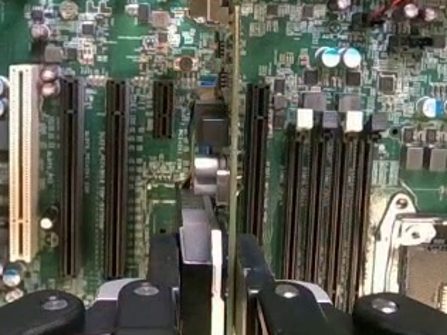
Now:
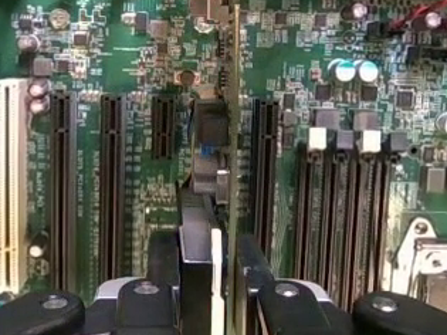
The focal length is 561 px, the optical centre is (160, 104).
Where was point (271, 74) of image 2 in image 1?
[263, 61]
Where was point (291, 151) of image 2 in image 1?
[281, 132]
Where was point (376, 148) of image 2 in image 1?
[359, 128]
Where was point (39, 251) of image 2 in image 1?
[49, 224]
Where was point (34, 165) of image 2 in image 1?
[45, 144]
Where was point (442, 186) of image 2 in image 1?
[420, 164]
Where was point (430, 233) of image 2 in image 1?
[410, 208]
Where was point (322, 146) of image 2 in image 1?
[310, 126]
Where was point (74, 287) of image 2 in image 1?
[81, 259]
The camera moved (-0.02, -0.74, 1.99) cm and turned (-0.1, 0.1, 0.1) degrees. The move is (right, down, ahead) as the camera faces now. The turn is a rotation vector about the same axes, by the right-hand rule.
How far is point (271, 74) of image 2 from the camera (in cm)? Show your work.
In image 1: (263, 61)
Lens distortion: small
Without the rotation = (263, 61) rotated by (0.1, -0.1, -0.1) degrees = (262, 60)
Disparity in y = 60 - 74 = -14 px
Pixels from centre = 60 - 104 = -44 px
Depth = (focal length × move down - pixels from centre × move ahead) / disparity = (561 × (-0.74) - (-44) × 1.99) / (-14) = (-415.14 - (-87.56)) / (-14) = -327.58 / (-14) = 23.4 cm
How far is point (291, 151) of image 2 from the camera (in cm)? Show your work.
In image 1: (281, 132)
Lens distortion: small
Without the rotation = (281, 132) rotated by (0.1, -0.1, -0.1) degrees = (280, 131)
Disparity in y = 131 - 151 = -20 px
Pixels from centre = 131 - 104 = 27 px
Depth = (focal length × move down - pixels from centre × move ahead) / disparity = (561 × (-0.74) - 27 × 1.99) / (-20) = (-415.14 - 53.73) / (-20) = -468.87 / (-20) = 23.4 cm
